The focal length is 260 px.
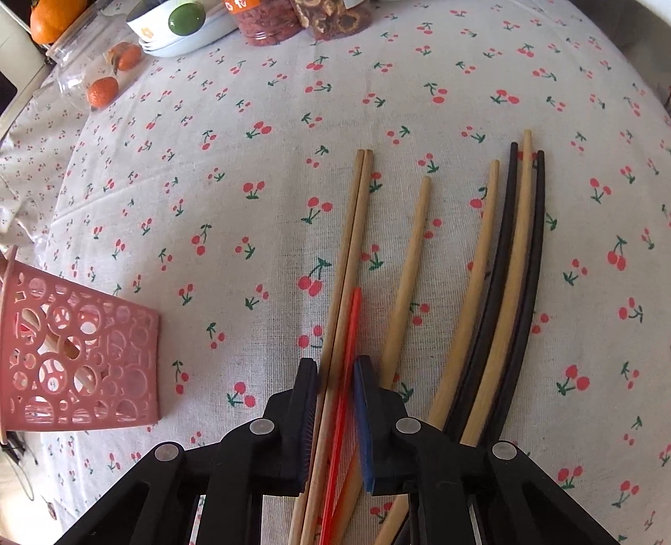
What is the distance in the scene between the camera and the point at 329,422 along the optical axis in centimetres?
12.0

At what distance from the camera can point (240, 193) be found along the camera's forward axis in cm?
16.3

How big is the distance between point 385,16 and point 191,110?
0.558 feet

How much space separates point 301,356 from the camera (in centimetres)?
13.3

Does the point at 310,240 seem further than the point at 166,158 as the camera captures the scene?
No

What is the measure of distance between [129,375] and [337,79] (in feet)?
0.69

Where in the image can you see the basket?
(79, 361)

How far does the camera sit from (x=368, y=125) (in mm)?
153

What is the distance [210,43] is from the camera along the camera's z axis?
0.735ft

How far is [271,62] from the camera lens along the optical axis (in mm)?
189

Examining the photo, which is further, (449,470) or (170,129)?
(170,129)

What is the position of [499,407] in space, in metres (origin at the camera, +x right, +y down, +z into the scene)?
(0.064, 0.049, 0.103)

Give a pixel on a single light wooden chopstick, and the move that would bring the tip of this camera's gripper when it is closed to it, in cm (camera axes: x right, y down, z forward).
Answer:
(409,271), offset (2.9, -4.1, -0.3)

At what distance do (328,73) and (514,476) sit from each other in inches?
8.71

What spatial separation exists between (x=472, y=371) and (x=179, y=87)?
0.30 meters

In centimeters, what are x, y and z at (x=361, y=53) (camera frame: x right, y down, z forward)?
(1.7, -15.6, 16.9)

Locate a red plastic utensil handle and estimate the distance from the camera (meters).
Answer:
(350, 336), 0.127 meters

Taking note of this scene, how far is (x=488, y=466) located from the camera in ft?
0.19

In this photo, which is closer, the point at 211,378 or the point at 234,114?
the point at 211,378

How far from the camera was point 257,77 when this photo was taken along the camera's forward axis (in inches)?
7.38
